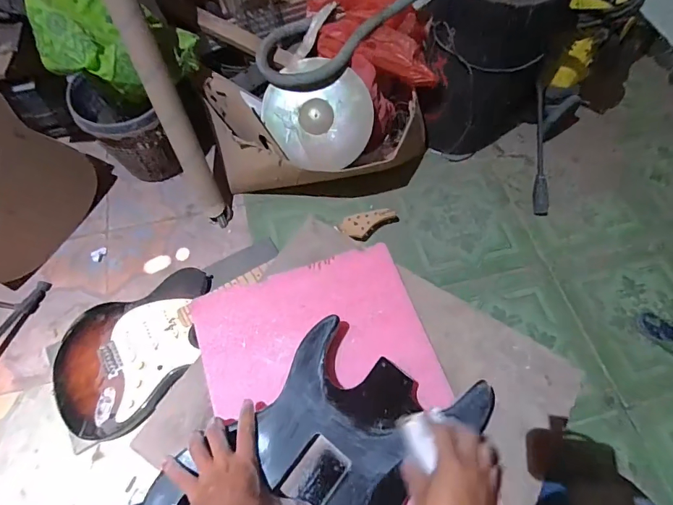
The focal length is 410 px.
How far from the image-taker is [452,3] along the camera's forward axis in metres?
0.981

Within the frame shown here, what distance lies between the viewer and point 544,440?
0.586 metres

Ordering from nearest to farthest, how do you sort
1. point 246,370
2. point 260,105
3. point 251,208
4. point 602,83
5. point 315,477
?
point 315,477
point 246,370
point 260,105
point 251,208
point 602,83

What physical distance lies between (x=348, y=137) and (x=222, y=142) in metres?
0.349

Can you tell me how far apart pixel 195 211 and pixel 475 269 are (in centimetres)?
82.1

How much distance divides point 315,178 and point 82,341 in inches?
28.11

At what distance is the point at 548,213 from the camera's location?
4.046ft

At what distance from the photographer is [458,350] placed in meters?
0.641

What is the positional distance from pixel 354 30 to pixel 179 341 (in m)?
0.913

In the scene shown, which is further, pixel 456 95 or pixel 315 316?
pixel 456 95

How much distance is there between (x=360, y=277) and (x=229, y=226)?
0.633m

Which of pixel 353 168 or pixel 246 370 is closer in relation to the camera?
pixel 246 370

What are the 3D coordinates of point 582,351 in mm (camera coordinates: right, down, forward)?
(626, 252, 1053)

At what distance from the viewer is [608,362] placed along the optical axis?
3.476 feet

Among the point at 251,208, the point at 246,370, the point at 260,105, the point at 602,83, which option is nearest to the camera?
the point at 246,370

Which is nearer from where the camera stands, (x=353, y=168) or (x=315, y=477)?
(x=315, y=477)

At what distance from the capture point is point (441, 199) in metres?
1.259

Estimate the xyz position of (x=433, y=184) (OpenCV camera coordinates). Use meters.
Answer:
(0.303, -0.213, 1.286)

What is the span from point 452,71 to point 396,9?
24.5 centimetres

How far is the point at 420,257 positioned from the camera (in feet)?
3.762

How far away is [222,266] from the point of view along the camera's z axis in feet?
3.800

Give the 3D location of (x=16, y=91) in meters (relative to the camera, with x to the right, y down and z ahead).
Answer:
(-0.865, -0.435, 1.116)

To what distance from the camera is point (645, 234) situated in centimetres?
117.4
